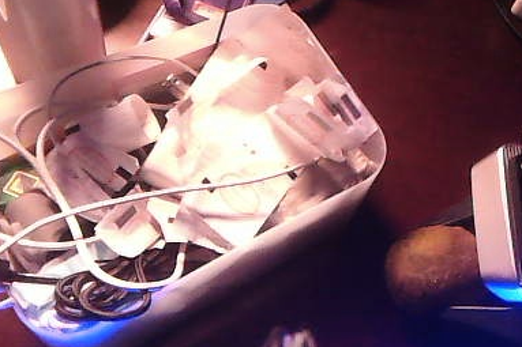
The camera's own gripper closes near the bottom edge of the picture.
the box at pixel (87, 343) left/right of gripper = Left.
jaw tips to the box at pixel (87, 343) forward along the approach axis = 5.9 in.
